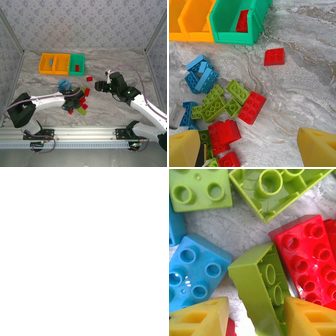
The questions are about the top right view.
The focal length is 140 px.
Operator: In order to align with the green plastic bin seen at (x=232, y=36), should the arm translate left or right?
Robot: Left.
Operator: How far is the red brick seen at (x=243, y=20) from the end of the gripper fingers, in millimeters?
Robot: 340 mm.
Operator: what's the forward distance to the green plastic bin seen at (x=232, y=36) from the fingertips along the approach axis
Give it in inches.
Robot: 11.3 in.
